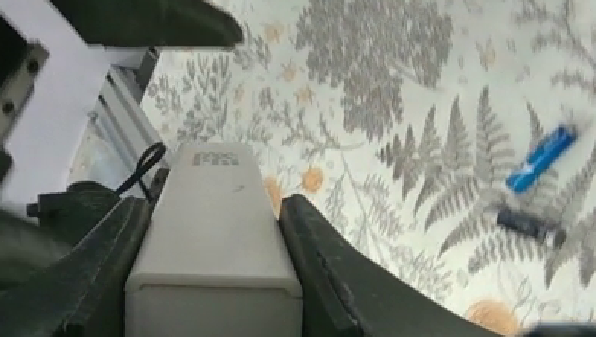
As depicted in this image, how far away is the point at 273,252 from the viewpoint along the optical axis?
11.9 centimetres

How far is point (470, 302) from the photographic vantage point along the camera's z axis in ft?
1.275

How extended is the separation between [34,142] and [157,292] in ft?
2.556

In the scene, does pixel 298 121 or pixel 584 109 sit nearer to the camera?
pixel 584 109

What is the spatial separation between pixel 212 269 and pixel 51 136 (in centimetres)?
78.0

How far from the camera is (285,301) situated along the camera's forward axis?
0.348 feet

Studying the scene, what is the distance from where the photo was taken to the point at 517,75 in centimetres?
38.1

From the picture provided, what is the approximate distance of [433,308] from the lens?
8.6cm

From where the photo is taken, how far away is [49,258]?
0.172m

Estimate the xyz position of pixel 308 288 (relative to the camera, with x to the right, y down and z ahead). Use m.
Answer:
(0.001, 0.018, 0.100)

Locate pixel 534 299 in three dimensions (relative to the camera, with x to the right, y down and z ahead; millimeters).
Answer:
(120, 67, 361)

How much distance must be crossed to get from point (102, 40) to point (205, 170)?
0.274 ft

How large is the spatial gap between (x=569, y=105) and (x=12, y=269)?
0.949 feet

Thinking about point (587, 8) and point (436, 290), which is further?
point (436, 290)

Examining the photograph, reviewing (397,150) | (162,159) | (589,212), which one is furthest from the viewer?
(162,159)

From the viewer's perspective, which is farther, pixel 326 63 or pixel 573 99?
pixel 326 63

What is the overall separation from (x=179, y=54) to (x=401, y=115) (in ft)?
1.031

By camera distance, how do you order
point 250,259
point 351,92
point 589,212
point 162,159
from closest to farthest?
1. point 250,259
2. point 589,212
3. point 351,92
4. point 162,159

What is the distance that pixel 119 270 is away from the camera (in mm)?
103

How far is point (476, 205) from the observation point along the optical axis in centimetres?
39.1

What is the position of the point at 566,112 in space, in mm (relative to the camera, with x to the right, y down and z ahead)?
(137, -30, 359)

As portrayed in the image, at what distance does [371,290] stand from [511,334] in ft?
0.992

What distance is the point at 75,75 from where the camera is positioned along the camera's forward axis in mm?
791
